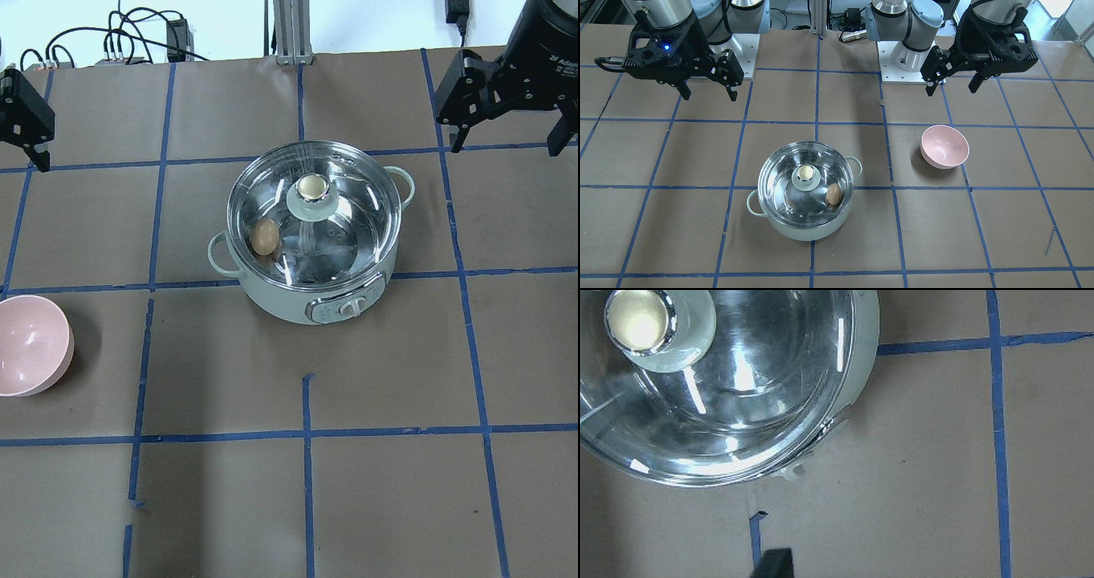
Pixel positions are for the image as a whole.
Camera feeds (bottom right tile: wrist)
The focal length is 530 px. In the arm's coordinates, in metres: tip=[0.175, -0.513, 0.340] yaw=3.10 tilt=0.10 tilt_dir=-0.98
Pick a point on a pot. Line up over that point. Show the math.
Pot: at (648, 318)
Spot straight below the gripper: (946, 416)
Error right in the picture ≈ -0.171 m
Error up in the picture ≈ 0.085 m
Picture right, in the arm's axes = (cos(yaw), sin(yaw)) = (cos(3.10), sin(3.10)) = (-0.999, 0.042)
Picture up, in the arm's axes = (-sin(yaw), cos(yaw)) = (-0.042, -0.999)
Move = error right × picture right + error up × picture up = -0.171 × (-0.999, 0.042) + 0.085 × (-0.042, -0.999) = (0.167, -0.092) m
New position = tip + move = (0.175, -0.513) + (0.167, -0.092) = (0.342, -0.605) m
Distance to move = √(0.167² + (-0.092)²) = 0.191 m
Lined up before moving (within 0.02 m)? 0.191 ≥ 0.02, so no
